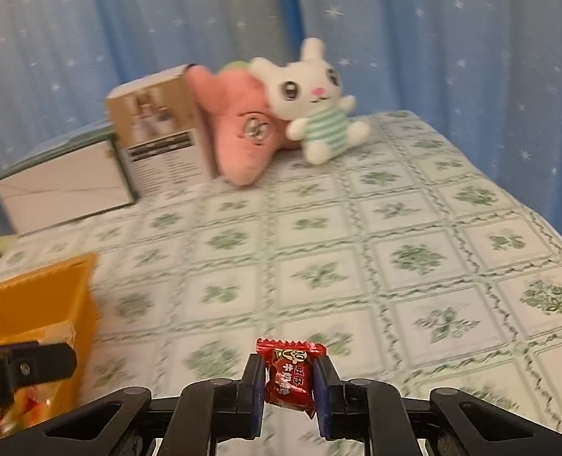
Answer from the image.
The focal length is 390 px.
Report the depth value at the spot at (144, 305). Approximately 16.0 inches.
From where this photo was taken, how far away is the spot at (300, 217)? Approximately 18.9 inches.
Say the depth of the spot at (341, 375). Approximately 11.2 inches.
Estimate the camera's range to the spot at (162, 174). Approximately 25.0 inches.
